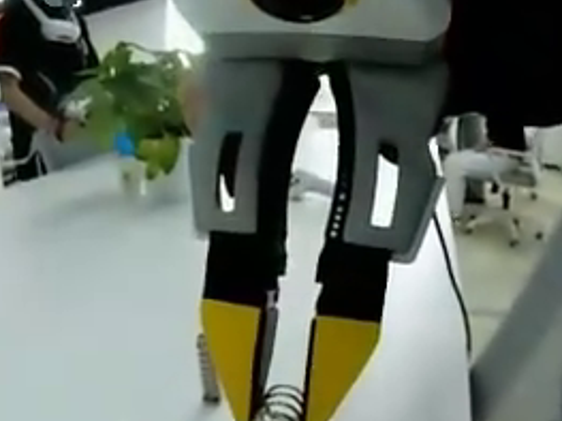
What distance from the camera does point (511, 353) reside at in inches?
11.80

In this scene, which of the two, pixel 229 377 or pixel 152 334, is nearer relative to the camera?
pixel 229 377

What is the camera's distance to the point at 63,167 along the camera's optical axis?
4.765ft

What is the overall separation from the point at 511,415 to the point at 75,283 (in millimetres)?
511

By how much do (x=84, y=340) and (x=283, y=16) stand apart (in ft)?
1.287

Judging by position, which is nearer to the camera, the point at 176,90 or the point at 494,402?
the point at 494,402

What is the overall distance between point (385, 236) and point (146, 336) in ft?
1.107

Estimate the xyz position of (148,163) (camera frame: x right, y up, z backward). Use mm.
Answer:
(-250, 93, -831)

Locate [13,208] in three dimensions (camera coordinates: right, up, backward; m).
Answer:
(-0.640, 0.021, -0.953)

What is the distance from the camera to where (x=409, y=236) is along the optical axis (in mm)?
135

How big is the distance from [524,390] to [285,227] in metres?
0.229

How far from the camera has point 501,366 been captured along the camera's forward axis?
306 millimetres

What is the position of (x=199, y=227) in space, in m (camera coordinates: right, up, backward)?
(-0.027, -0.005, -0.146)

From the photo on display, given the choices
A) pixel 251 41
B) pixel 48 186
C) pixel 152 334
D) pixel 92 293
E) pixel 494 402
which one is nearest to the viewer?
pixel 251 41

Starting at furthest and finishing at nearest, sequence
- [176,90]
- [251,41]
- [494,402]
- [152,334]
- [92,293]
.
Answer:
[176,90], [92,293], [152,334], [494,402], [251,41]

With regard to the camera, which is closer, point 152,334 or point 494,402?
point 494,402

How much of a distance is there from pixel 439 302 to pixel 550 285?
181mm

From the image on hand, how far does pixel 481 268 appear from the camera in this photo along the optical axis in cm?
230.6

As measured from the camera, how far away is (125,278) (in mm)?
542

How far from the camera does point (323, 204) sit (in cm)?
84.2

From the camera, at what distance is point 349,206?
0.139m

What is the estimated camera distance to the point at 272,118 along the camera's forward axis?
0.475 ft

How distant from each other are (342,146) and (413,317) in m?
0.331
